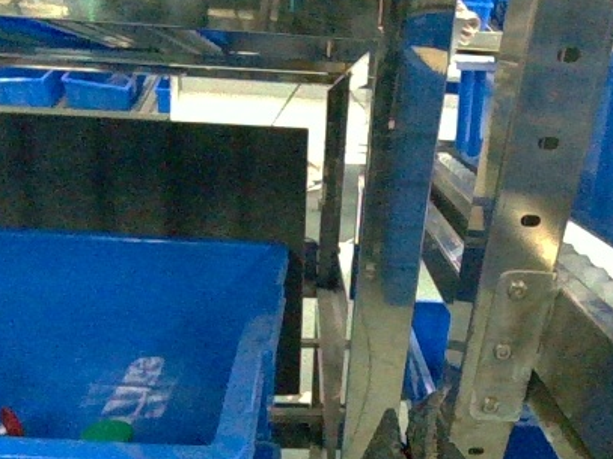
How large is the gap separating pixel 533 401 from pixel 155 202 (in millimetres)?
397

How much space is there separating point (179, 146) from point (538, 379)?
0.39 metres

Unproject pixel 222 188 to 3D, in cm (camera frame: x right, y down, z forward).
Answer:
(-8.2, -3.9, 60.5)

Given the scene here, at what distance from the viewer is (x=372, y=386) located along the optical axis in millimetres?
387

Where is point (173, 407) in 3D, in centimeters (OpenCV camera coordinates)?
(-13.3, 17.8, 60.0)

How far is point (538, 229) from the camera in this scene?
1.224 ft

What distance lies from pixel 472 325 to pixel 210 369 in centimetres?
32.4

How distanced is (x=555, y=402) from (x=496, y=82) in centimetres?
21.7

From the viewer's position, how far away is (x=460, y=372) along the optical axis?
42.3 centimetres

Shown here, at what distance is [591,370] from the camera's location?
334 millimetres

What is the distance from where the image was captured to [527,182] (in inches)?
14.18

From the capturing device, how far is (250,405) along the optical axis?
1.065 ft

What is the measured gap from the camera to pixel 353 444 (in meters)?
0.40

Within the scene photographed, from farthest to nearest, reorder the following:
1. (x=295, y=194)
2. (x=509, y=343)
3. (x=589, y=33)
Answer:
1. (x=295, y=194)
2. (x=509, y=343)
3. (x=589, y=33)

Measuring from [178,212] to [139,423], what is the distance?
0.21 m

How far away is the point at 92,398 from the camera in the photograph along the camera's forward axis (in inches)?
24.12

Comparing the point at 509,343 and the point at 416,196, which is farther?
the point at 509,343

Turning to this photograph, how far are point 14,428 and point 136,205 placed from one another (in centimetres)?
23.1

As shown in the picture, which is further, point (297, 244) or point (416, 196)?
point (297, 244)

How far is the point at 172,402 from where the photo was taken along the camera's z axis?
60.8cm

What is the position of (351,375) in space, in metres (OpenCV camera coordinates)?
(0.029, 0.095, 0.385)

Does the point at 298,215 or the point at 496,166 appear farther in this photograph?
the point at 298,215

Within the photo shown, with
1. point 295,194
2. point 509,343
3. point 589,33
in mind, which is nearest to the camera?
point 589,33
